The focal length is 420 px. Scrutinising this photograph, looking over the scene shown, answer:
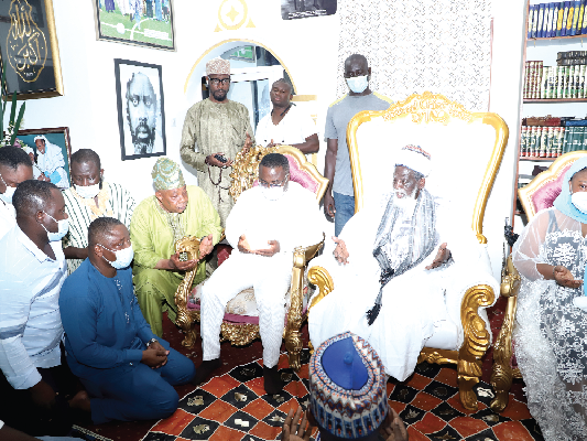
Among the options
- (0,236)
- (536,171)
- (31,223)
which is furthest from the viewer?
(536,171)

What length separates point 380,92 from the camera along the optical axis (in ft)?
15.2

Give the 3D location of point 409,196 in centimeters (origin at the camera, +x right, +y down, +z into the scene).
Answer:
(85, -17, 307)

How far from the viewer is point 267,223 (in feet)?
11.6

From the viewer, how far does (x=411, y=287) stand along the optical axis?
2815 millimetres

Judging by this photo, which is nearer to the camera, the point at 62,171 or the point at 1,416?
the point at 1,416

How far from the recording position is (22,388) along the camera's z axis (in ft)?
7.59

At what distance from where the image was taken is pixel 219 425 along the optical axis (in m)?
2.66

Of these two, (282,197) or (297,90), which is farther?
(297,90)

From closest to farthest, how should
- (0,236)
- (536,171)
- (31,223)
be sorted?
1. (31,223)
2. (0,236)
3. (536,171)

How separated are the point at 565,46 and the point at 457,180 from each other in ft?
9.14

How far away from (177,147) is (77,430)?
3798 millimetres

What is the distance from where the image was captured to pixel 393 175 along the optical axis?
122 inches

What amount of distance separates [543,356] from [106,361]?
8.37 feet

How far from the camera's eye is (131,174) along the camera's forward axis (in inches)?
196

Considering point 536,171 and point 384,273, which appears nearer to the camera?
point 384,273

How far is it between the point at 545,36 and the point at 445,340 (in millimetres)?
3658

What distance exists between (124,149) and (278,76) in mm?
2316

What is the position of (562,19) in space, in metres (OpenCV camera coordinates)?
(2.81, -2.10, 4.32)

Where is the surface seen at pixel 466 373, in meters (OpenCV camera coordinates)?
(1.10, 0.97, 2.64)

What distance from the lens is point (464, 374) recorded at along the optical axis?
2.65m

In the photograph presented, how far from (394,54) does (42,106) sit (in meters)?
4.05

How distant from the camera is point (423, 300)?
2.69 m
